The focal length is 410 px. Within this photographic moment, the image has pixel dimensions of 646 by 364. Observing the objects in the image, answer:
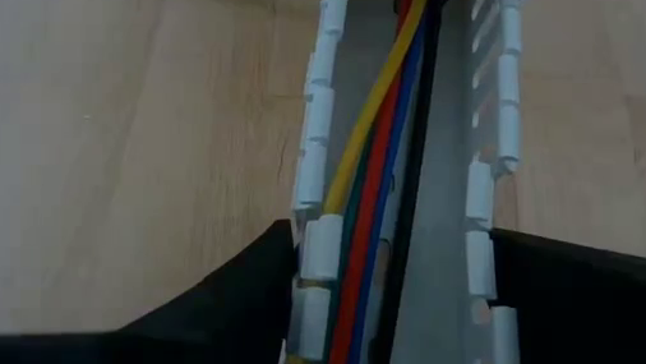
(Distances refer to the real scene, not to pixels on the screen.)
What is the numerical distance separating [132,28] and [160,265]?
85 mm

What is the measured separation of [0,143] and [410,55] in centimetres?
12.9

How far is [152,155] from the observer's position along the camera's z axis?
13.2 cm

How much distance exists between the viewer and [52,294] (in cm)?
11.9

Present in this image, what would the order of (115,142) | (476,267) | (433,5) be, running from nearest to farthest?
(476,267) → (433,5) → (115,142)

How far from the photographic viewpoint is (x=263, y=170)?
0.421ft

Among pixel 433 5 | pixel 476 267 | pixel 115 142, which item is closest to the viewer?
pixel 476 267

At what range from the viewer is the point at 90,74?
142 millimetres

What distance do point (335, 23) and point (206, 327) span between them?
2.88 inches

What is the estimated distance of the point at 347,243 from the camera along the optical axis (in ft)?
0.322

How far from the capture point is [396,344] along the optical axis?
0.350 ft

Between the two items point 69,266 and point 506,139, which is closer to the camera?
point 506,139

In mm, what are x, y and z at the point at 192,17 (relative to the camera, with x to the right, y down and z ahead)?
(-46, -59, 148)

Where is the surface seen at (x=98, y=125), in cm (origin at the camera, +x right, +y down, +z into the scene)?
(-7.1, -1.8, 13.6)

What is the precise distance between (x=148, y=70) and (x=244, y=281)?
4.00 inches

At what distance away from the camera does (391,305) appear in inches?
4.14

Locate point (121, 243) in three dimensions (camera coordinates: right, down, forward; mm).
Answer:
(-58, 18, 123)

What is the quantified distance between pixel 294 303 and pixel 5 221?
0.097 m

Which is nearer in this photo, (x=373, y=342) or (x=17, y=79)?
(x=373, y=342)

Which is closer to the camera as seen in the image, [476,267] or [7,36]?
[476,267]

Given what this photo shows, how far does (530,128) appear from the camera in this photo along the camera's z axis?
12.9cm

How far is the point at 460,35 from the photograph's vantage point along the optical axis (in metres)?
0.124

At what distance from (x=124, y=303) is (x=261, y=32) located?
96 millimetres
